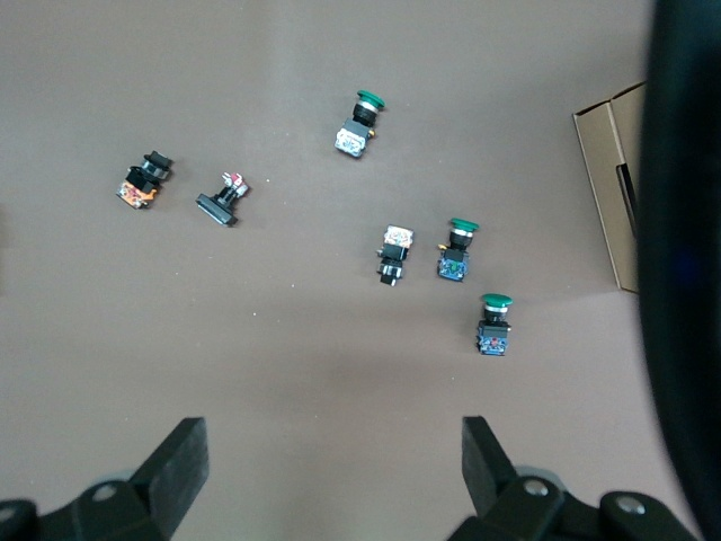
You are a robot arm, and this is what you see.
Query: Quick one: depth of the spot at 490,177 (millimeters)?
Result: About 583 mm.
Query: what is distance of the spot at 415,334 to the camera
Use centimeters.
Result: I'd estimate 61.0 cm.
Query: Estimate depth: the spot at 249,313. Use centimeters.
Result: About 61.2 cm from the camera.
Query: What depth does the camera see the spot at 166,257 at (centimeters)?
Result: Estimated at 60.5 cm.
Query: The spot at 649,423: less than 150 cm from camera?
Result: yep
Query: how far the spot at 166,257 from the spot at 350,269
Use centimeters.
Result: Roughly 25.8 cm in a straight line.
